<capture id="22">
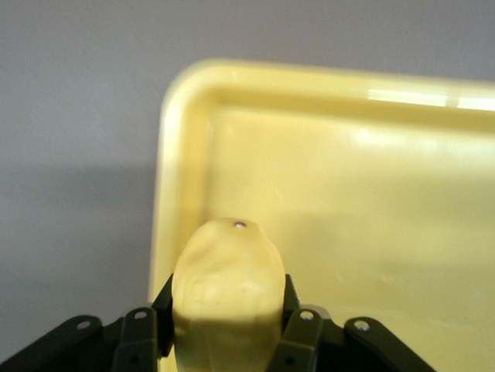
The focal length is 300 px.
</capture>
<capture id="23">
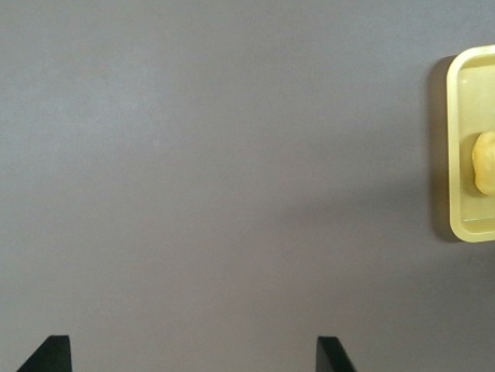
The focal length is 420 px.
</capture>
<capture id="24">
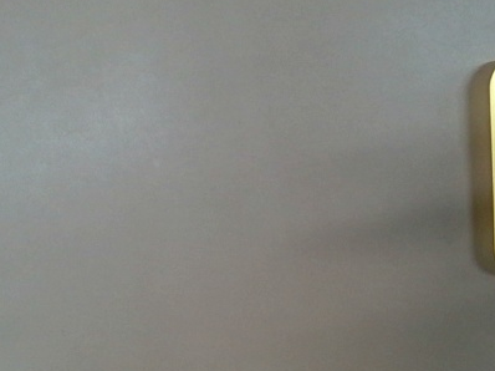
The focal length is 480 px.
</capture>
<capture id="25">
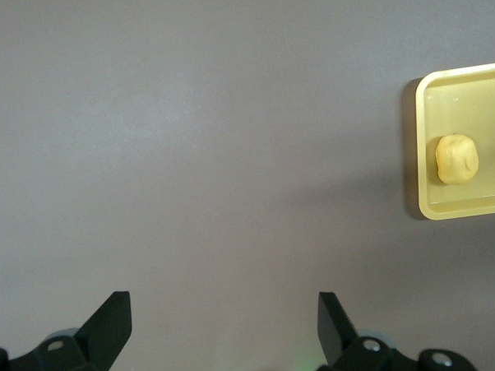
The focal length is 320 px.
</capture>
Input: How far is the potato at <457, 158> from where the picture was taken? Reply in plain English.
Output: About 54.7 cm from the camera.
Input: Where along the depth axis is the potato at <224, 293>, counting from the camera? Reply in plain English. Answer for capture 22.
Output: Around 12.9 cm.
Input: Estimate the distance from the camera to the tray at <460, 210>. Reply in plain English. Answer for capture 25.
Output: That's 59.2 cm.
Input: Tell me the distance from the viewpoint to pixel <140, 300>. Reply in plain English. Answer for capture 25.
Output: 65.0 cm from the camera.
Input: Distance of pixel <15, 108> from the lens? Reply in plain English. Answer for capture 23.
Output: Somewhere near 57.2 cm.
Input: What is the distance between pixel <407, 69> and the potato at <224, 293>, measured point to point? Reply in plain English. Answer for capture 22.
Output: They're about 19.1 cm apart.
